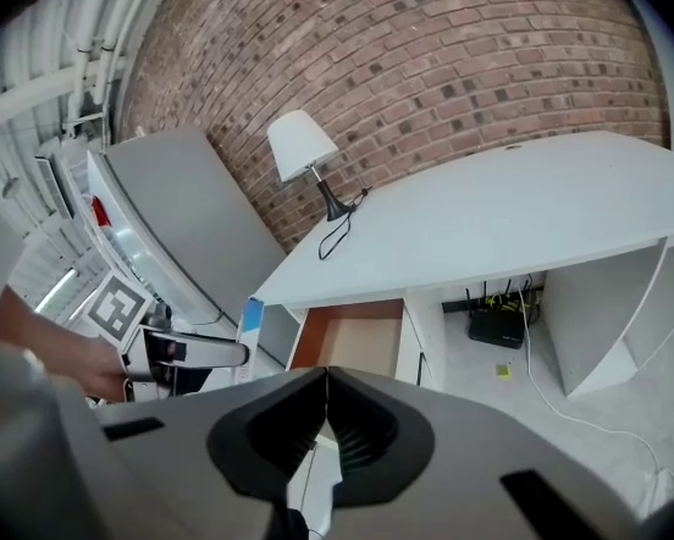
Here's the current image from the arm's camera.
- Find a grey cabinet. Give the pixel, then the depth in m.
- (193,236), 0.63 m
